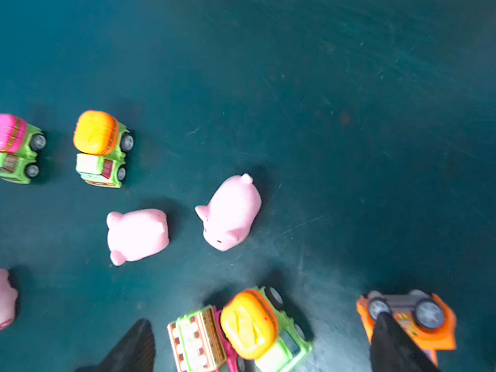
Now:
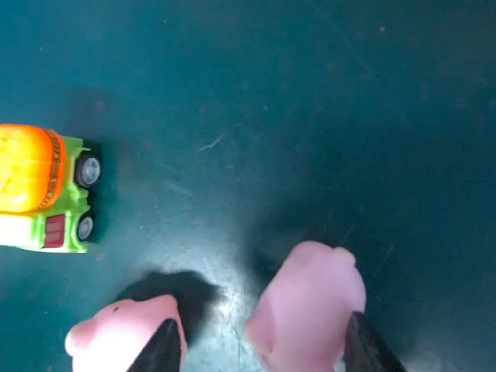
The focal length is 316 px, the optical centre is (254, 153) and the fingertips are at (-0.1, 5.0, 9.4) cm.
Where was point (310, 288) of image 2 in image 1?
[229, 191]
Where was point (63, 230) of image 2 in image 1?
[111, 170]
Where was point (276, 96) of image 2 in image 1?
[229, 107]
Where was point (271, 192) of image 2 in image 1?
[222, 156]
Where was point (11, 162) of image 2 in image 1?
[94, 126]
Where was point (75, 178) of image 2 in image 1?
[120, 144]
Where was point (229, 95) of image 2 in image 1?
[205, 106]
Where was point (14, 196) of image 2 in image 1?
[92, 144]
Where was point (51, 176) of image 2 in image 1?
[110, 137]
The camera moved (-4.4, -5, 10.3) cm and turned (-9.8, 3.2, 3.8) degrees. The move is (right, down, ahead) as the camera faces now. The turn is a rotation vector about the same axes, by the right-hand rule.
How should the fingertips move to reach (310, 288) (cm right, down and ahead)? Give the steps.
In image 1: (229, 191)
Lens distortion: small
With the camera's turn undone = (229, 191) rotated by (9.8, -3.2, -3.8) degrees = (212, 139)
Disparity in y = 139 − 288 = -149 px
Pixels from centre = 139 − 153 = -14 px
Depth = (focal length × move down − pixels from centre × move ahead) / disparity = (316 × (-5) − (-14) × 10.3) / (-149) = (-1580 − (-144.2)) / (-149) = -1435.8 / (-149) = 9.6 cm
Right of the camera ≈ 1.7 cm
Down from the camera ≈ 3.9 cm
From the fingertips = (right, down, depth) − fingertips = (1.7, 3.9, 9.6) − (-0.1, 5.0, 9.4) = (1.8, -1.1, 0.2) cm
Is that point where the fingertips would close? maybe
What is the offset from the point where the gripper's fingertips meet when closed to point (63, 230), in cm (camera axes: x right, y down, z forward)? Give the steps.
In image 1: (111, 170)
Lens distortion: small
With the camera's turn undone = (111, 170) rotated by (9.8, -3.2, -3.8) degrees = (88, 126)
Disparity in y = 126 − 230 = -104 px
Pixels from centre = 126 − 153 = -27 px
Depth = (focal length × move down − pixels from centre × move ahead) / disparity = (316 × (-5) − (-27) × 10.3) / (-104) = (-1580 − (-278.1)) / (-104) = -1301.9 / (-104) = 12.5 cm
Right of the camera ≈ -7.6 cm
Down from the camera ≈ 2.9 cm
From the fingertips = (right, down, depth) − fingertips = (-7.6, 2.9, 12.5) − (-0.1, 5.0, 9.4) = (-7.5, -2.1, 3.1) cm
Is that point where the fingertips would close? no
